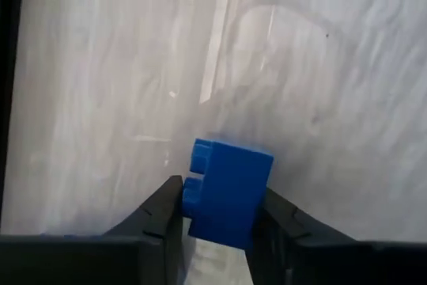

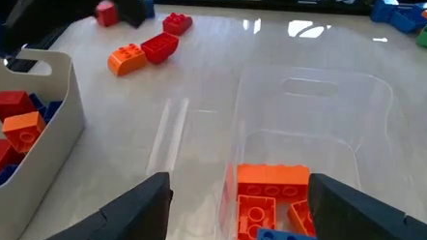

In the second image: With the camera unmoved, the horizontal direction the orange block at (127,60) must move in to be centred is right.
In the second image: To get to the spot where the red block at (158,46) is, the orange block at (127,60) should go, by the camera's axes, 4.2 cm right, 2.3 cm up and 1.6 cm forward.
